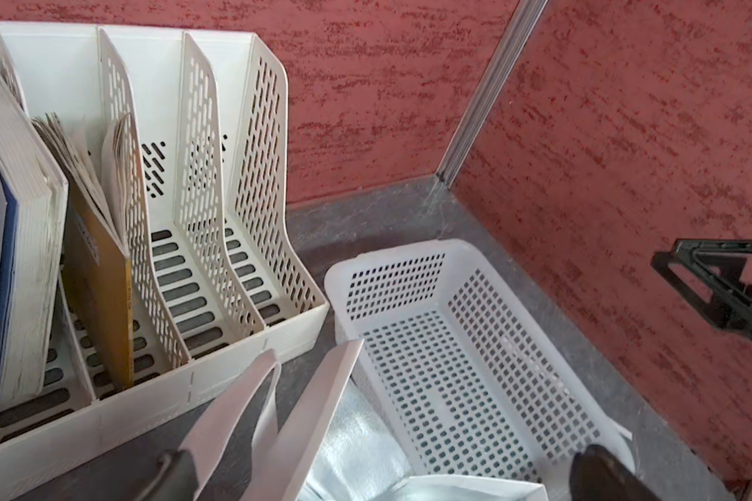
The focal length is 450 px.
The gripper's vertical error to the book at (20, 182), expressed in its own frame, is 3 cm down.
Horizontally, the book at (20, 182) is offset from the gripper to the left.
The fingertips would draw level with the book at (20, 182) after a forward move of 22 cm.
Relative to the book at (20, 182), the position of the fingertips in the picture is lower.
